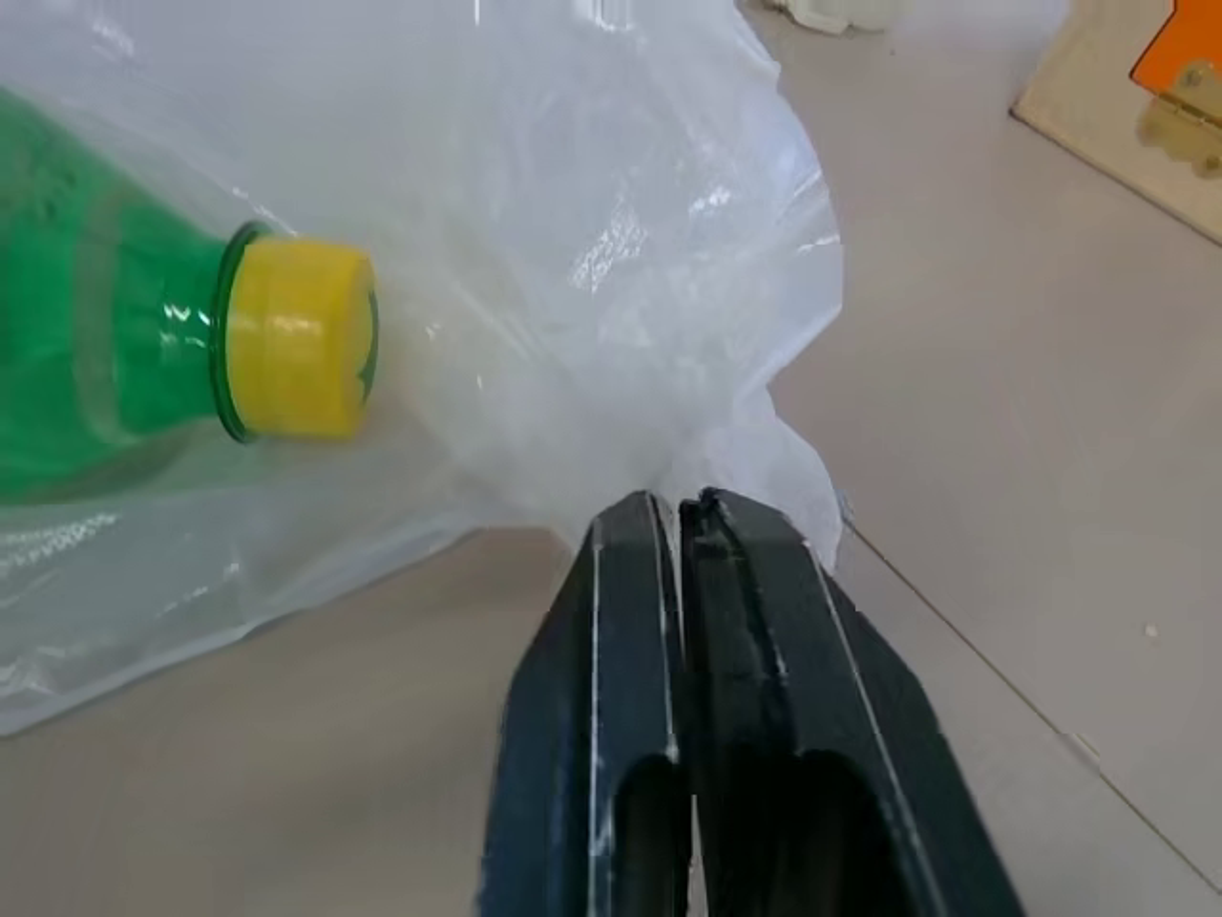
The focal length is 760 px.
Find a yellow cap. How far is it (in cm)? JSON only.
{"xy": [302, 304], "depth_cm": 10.2}
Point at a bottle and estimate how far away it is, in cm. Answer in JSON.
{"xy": [146, 325], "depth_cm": 9.9}
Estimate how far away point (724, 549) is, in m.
0.075
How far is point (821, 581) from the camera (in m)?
0.071
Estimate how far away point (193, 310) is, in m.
0.101
